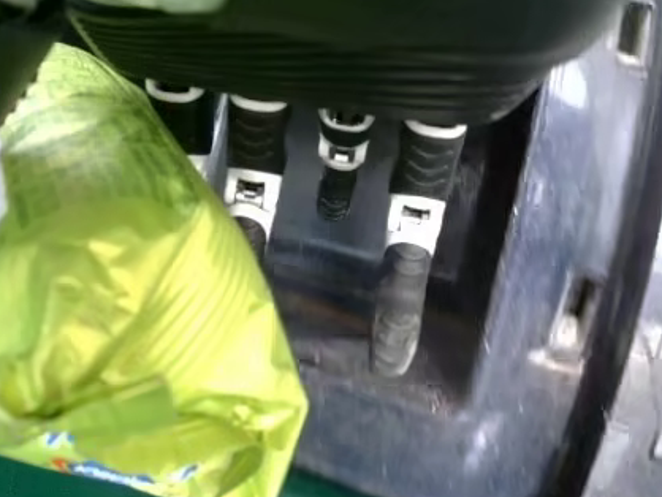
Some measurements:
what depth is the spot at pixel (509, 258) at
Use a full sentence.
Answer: The spot at pixel (509, 258) has a depth from the camera of 18.2 centimetres.
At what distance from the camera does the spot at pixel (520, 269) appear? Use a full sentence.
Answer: The distance from the camera to the spot at pixel (520, 269) comes out to 18.1 centimetres.
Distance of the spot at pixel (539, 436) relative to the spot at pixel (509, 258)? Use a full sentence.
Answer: From the spot at pixel (509, 258) to the spot at pixel (539, 436) it is 5.8 centimetres.
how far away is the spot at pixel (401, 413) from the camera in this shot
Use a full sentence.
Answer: In this image, the depth of the spot at pixel (401, 413) is roughly 19.0 centimetres.
